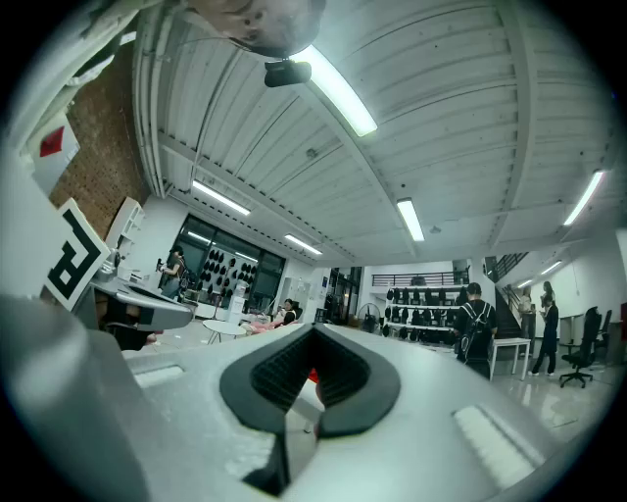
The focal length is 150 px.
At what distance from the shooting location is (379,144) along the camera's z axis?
1417mm

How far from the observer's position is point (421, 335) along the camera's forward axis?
241.1cm

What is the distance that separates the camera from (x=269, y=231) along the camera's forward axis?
436.5 cm

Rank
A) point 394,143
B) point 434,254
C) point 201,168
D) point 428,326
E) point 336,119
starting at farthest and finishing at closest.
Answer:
point 434,254
point 428,326
point 201,168
point 394,143
point 336,119

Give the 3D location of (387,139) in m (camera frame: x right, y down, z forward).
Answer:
(0.849, -1.258, 1.330)

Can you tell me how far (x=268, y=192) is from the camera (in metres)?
2.661

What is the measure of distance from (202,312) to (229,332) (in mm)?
2973

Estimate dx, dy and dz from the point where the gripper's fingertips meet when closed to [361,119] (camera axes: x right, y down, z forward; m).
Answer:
(0.412, -1.130, 0.828)

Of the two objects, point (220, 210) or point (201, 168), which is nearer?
point (201, 168)

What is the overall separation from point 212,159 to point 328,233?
2.967m

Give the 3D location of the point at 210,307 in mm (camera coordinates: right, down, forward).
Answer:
(-2814, 1557, 3450)

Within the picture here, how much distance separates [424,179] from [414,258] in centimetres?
261.4

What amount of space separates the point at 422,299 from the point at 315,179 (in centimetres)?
326.8

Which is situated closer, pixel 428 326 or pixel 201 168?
pixel 201 168

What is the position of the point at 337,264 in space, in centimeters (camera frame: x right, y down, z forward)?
(91.8, 48.8, 531.8)

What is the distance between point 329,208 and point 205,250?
3686 mm

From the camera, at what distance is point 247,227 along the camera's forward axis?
4344 millimetres

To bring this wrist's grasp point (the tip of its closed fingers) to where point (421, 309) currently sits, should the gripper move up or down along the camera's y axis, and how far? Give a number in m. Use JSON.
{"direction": "down", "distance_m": 1.199}

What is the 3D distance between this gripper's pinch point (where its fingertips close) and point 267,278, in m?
5.257

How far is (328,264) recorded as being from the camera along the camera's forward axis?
554.4 centimetres

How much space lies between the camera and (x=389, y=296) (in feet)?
10.449

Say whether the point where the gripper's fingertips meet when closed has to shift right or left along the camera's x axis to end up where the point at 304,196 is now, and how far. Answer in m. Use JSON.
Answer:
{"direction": "left", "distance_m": 0.142}

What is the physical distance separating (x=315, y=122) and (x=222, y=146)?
1.454m

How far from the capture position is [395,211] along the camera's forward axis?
210.0 cm

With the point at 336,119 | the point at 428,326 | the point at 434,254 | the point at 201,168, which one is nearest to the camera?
the point at 336,119

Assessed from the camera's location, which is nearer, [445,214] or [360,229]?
[445,214]

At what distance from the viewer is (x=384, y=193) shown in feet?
5.989
